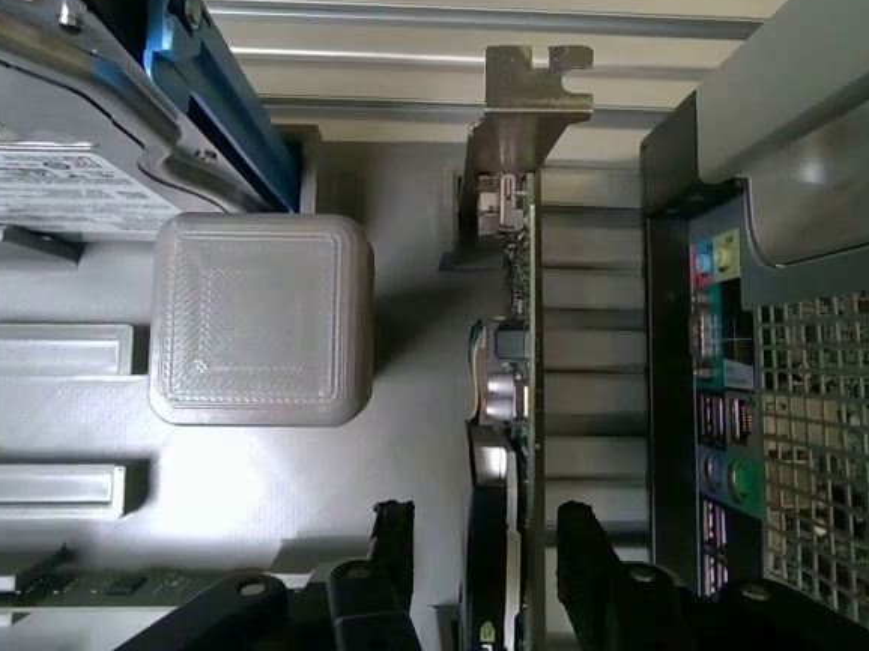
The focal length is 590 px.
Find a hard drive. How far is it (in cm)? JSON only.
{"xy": [50, 154], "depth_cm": 11.9}
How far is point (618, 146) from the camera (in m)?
0.23
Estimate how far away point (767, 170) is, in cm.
16.7
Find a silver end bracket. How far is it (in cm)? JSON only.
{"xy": [538, 86], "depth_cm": 10.3}
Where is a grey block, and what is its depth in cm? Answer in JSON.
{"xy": [259, 322], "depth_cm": 7.6}
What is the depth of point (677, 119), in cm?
19.1
